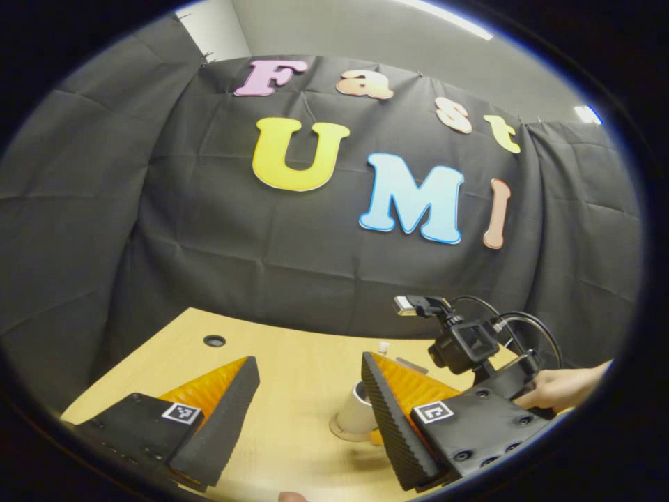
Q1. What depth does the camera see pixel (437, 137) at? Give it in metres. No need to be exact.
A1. around 0.80 m

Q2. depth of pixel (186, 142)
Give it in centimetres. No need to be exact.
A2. around 69 cm

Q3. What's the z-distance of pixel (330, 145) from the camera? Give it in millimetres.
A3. around 760 mm

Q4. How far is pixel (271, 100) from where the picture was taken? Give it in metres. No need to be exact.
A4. around 0.72 m

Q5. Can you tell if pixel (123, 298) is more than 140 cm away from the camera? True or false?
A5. false

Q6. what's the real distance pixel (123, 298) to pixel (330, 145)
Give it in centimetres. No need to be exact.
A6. around 125 cm

